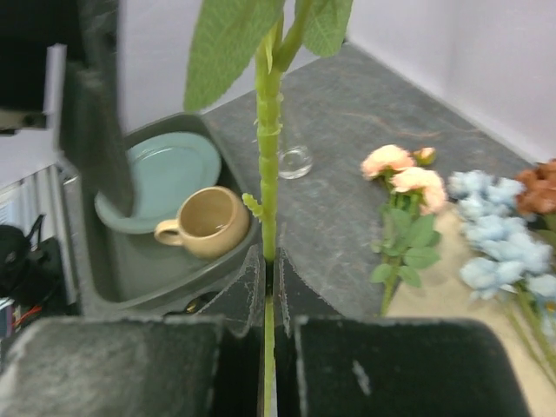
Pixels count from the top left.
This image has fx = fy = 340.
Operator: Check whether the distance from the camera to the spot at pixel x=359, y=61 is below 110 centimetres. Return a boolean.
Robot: True
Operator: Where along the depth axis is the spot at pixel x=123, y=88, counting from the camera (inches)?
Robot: 27.2 inches
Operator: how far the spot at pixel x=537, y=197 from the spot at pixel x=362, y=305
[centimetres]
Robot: 24.5 centimetres
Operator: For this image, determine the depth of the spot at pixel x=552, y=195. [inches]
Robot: 15.4 inches
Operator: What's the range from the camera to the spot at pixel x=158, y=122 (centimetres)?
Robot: 64.6 centimetres
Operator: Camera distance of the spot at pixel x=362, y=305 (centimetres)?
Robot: 44.0 centimetres
